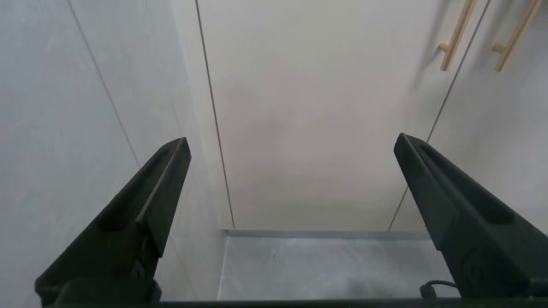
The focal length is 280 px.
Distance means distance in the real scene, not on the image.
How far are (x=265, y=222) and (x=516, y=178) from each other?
57.7 cm

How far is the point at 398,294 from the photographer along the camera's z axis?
706 mm

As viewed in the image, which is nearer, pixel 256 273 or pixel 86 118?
pixel 86 118

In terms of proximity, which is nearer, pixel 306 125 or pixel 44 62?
pixel 44 62

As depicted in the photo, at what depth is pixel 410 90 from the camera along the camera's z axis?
465 millimetres

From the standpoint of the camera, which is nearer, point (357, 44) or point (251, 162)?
point (357, 44)

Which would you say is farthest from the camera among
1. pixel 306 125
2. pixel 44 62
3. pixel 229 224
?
pixel 229 224

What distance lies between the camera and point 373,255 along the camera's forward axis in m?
0.78

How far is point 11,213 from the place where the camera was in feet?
0.48

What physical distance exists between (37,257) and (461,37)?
20.07 inches

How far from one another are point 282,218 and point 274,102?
1.055ft

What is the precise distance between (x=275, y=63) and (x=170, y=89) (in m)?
0.16

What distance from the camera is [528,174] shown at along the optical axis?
60.4cm

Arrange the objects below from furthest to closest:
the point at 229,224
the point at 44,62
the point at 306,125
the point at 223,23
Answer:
the point at 229,224, the point at 306,125, the point at 223,23, the point at 44,62

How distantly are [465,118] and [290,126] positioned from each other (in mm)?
319

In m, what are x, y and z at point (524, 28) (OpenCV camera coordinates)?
(0.344, -0.174, 0.379)

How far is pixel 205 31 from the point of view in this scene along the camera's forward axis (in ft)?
1.31

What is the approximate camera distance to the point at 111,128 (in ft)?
0.73

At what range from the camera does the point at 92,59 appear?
0.644 feet

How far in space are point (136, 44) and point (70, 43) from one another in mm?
89

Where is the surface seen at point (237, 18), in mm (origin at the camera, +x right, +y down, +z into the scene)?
(-49, -190, 384)

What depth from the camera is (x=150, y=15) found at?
0.965 ft

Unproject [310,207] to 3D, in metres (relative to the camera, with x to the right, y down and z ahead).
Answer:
(0.087, 0.121, 0.657)
